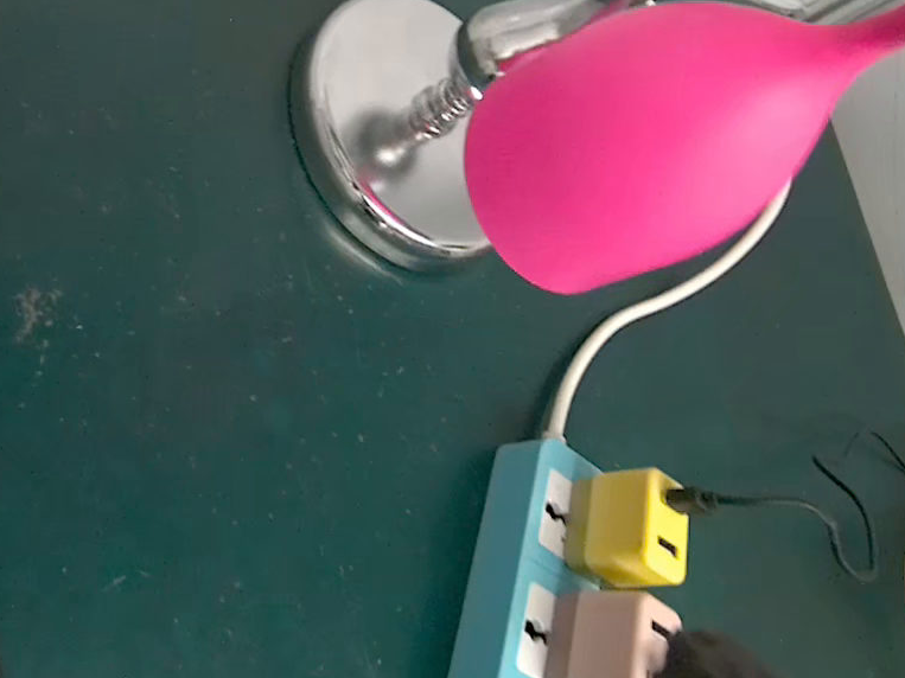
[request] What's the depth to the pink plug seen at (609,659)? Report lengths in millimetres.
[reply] approximately 316 mm
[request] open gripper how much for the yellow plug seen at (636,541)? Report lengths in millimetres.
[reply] approximately 51 mm
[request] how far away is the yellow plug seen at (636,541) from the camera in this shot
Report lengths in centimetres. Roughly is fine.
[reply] approximately 34 cm
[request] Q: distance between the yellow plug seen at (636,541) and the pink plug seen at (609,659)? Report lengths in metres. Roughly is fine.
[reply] approximately 0.05 m
